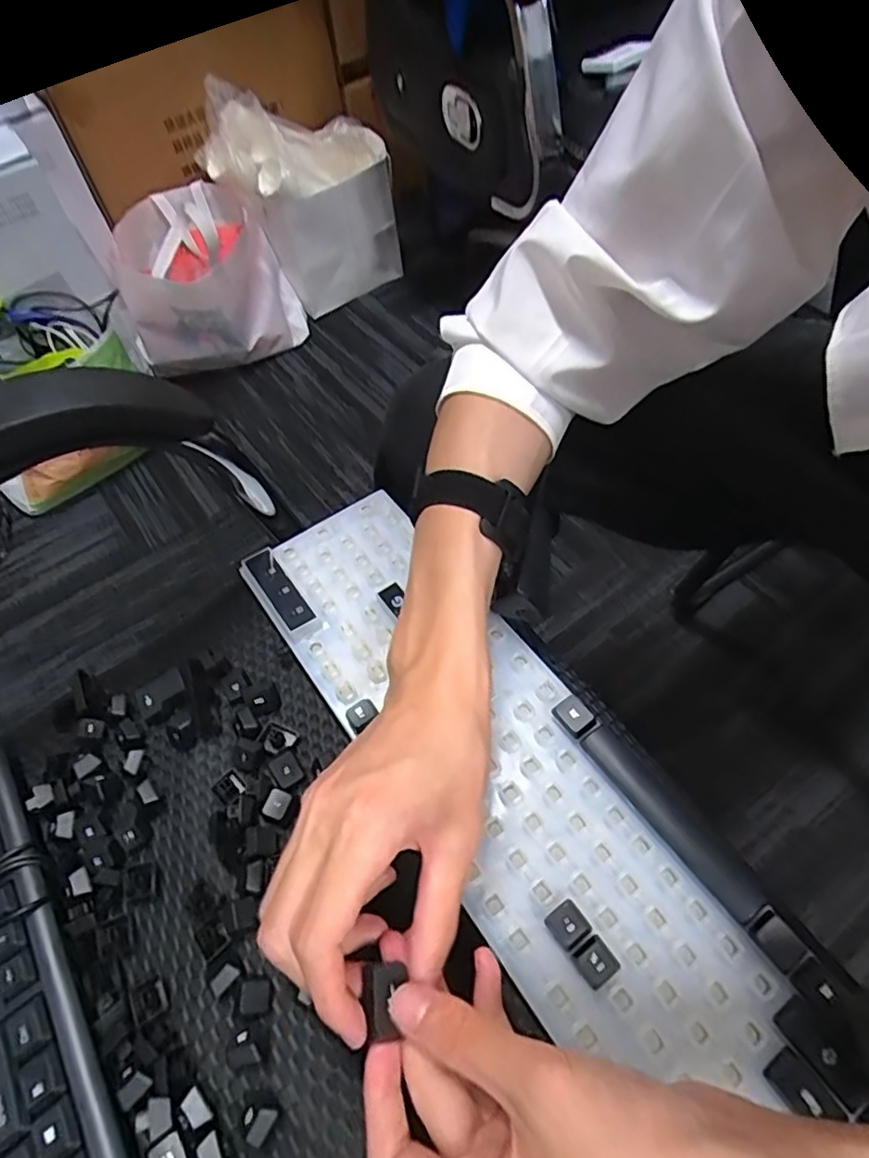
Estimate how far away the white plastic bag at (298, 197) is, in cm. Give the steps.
Edges: (211, 75), (369, 293)
True size ≈ 54.9 cm
Size in the image = √((369 - 211)² + (293 - 75)²) = 269 px
Focal length ≈ 620 px
Depth = focal length · true size / size in the image = 620 · 54.9 / 269 = 126.5 cm
